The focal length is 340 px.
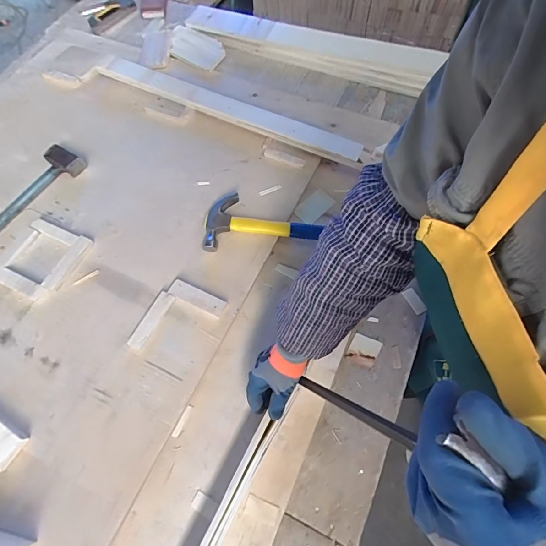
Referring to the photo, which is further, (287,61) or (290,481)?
(287,61)

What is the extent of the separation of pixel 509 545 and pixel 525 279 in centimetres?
14.0

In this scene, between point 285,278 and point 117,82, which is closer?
point 285,278

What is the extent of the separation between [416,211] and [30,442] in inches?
25.75

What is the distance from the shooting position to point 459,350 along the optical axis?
253mm

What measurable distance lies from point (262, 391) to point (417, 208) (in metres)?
0.37

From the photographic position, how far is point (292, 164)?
0.76m

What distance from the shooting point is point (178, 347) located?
606 millimetres

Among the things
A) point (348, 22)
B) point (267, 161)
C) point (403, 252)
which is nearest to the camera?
point (403, 252)

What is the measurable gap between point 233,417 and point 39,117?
844 millimetres

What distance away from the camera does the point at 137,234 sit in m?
0.70

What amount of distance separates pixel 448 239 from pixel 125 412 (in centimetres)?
55.0

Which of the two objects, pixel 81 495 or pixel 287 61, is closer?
pixel 81 495

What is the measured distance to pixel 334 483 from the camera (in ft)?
1.81

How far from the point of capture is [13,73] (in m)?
0.93

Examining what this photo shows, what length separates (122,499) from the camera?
519mm

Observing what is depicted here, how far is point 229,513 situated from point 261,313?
0.31 metres

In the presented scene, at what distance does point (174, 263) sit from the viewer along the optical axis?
2.184 feet

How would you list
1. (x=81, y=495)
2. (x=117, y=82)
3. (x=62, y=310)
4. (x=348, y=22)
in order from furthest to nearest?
(x=348, y=22), (x=117, y=82), (x=62, y=310), (x=81, y=495)

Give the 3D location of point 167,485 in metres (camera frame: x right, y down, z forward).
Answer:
(-0.166, 0.335, 0.541)

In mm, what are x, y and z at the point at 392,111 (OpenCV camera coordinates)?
(310, -421, 862)

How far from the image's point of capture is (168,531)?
52.0 centimetres

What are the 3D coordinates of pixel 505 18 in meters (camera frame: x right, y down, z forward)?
(0.127, -0.139, 0.179)
